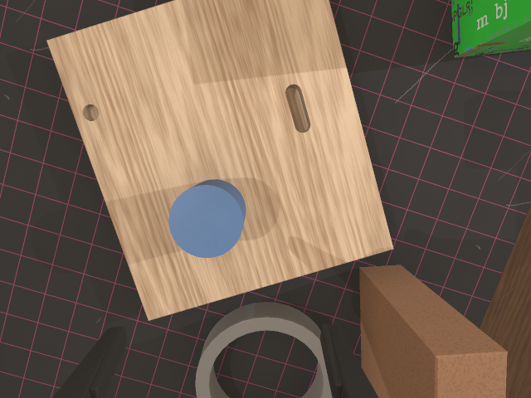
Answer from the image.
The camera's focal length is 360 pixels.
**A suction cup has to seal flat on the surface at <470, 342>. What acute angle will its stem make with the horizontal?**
About 0°

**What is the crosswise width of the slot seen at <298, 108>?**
About 10 millimetres

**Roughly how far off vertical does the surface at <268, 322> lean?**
About 89°

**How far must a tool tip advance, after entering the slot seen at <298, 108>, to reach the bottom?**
About 13 millimetres

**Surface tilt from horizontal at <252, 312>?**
About 90°

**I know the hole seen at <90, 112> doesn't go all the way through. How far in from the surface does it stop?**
About 5 millimetres

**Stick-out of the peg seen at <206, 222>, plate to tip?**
About 38 millimetres

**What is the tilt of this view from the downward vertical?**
About 8°

